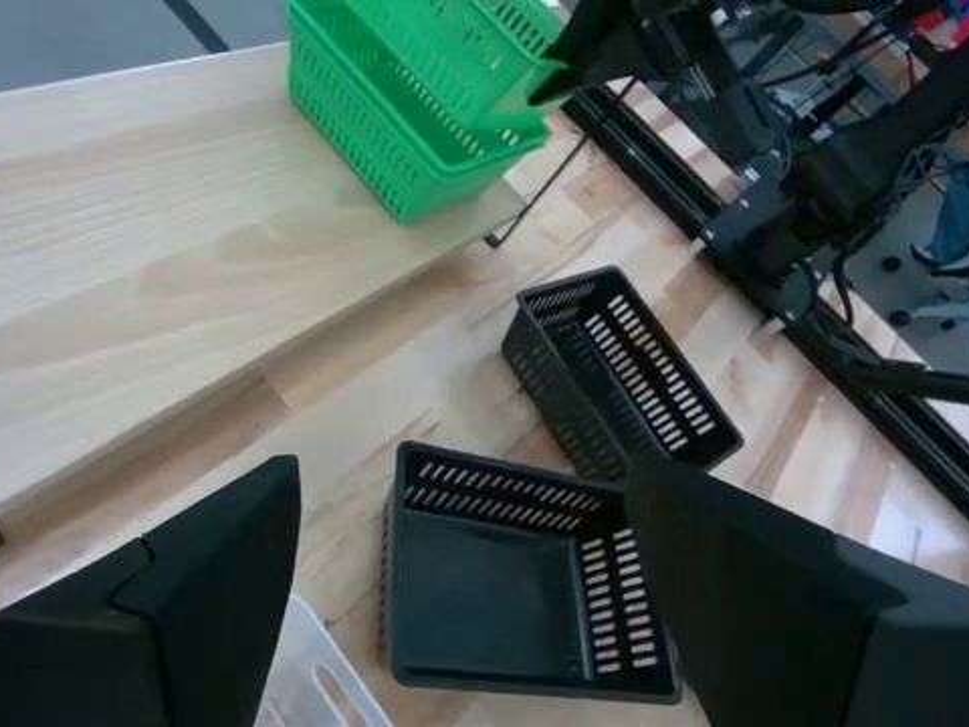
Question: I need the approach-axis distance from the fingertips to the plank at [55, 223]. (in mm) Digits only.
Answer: 227

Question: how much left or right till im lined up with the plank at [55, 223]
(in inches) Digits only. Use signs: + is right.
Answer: -7.2

